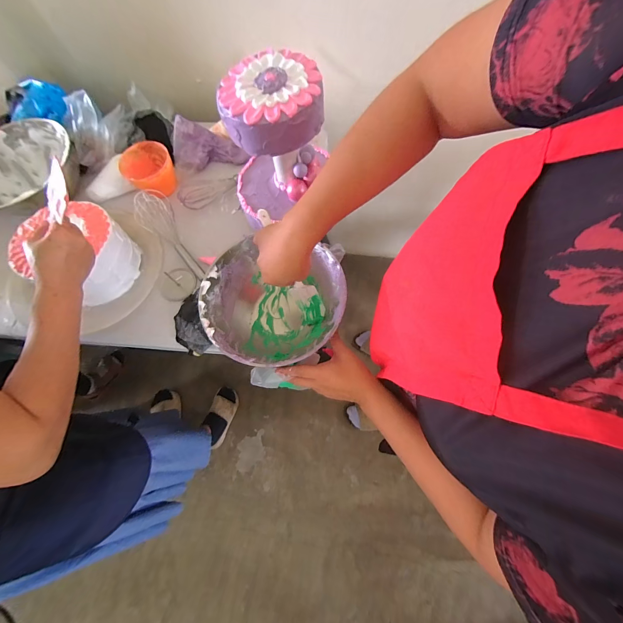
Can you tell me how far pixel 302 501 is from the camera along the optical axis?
3.553 ft

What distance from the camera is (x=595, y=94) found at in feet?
0.56

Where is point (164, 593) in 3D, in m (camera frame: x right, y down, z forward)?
(-0.530, 1.021, 1.039)

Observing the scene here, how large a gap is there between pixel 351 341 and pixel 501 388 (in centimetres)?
111.4

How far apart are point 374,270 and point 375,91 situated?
783 mm

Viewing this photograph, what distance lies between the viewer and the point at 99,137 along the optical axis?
67.6 centimetres

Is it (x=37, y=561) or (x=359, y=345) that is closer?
(x=37, y=561)

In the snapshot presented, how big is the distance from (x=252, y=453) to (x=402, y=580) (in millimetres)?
685

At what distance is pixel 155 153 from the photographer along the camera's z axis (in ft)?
2.22

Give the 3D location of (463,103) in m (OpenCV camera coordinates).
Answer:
(0.135, -0.184, 0.254)

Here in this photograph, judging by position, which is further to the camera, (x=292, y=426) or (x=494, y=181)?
(x=292, y=426)

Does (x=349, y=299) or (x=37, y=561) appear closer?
(x=37, y=561)

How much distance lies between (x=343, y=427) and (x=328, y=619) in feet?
1.98

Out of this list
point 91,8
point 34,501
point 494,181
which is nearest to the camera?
point 494,181

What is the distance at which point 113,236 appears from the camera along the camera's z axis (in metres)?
0.53

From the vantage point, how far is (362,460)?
3.773 feet

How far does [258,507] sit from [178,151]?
1175 millimetres

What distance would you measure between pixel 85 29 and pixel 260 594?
1.74 m

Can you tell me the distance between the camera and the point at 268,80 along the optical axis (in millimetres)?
399

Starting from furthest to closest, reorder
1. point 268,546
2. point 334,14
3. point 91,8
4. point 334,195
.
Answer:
point 268,546 > point 91,8 > point 334,14 > point 334,195

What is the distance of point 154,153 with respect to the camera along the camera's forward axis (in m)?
0.68

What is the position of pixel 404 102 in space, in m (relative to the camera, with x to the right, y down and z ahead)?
(0.088, -0.197, 0.271)

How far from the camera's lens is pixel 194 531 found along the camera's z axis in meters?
1.11
